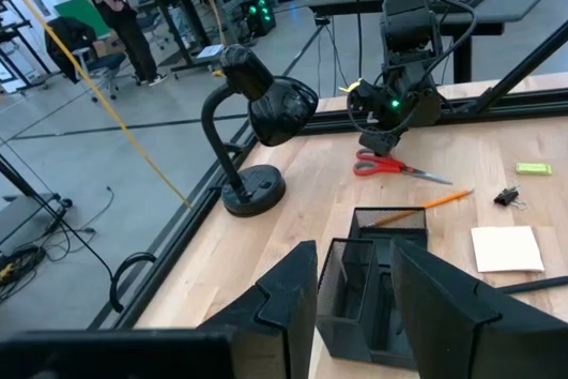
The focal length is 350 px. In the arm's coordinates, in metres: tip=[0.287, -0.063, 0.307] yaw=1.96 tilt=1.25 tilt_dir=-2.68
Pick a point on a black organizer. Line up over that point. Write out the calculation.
Black organizer: pixel (359, 326)
Going straight down, the gripper lands: below the picture
Offset right in the picture ≈ -0.018 m
Offset up in the picture ≈ 0.113 m
Picture right, in the arm's axes = (cos(yaw), sin(yaw)) = (cos(1.96), sin(1.96)) = (-0.379, 0.925)
Picture up, in the arm's axes = (-sin(yaw), cos(yaw)) = (-0.925, -0.379)
Move = offset right · picture right + offset up · picture up = -0.018 · (-0.379, 0.925) + 0.113 · (-0.925, -0.379) = (-0.098, -0.059) m
Goal = tip + move = (0.287, -0.063) + (-0.098, -0.059) = (0.189, -0.122) m
Distance to move = √((-0.098)² + (-0.059)²) = 0.114 m
Lined up before the move (within 0.02 m)? 0.114 ≥ 0.02, so no
